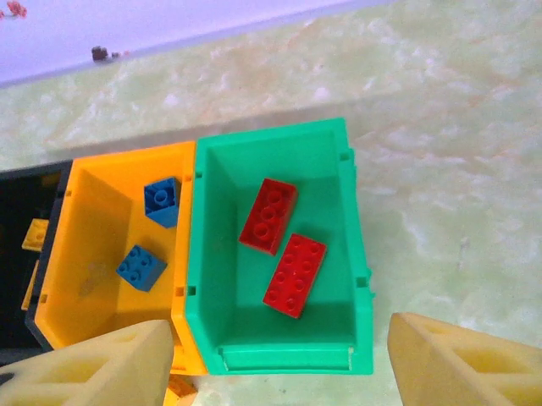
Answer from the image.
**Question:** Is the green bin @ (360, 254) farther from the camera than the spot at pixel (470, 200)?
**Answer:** No

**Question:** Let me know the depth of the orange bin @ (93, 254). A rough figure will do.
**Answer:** Around 294 millimeters

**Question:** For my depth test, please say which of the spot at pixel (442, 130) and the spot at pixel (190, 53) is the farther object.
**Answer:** The spot at pixel (190, 53)

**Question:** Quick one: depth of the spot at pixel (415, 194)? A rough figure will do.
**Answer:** Around 294 millimeters

